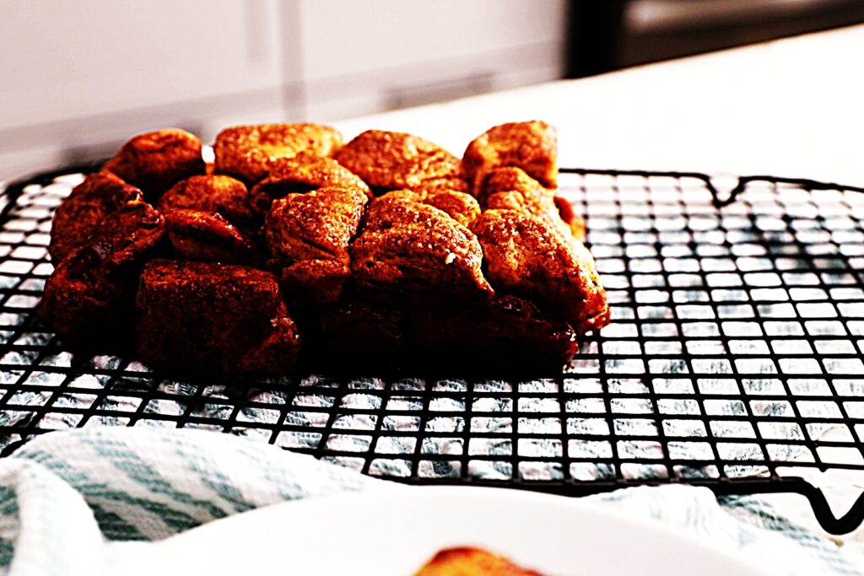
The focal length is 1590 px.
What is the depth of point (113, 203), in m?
0.643
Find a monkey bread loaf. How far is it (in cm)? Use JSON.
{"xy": [323, 255], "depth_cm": 59.2}
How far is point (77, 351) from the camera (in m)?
0.613
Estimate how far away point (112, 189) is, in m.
0.648
